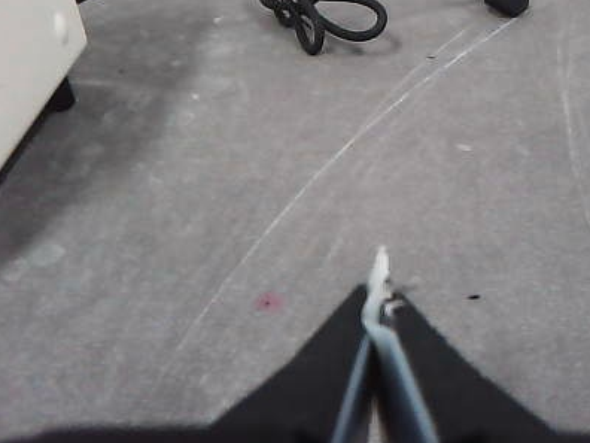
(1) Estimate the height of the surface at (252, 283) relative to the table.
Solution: 0.0 in
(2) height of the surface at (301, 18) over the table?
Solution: 0.8 in
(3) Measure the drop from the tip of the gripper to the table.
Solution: 4.4 in
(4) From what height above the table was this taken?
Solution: 8.2 in
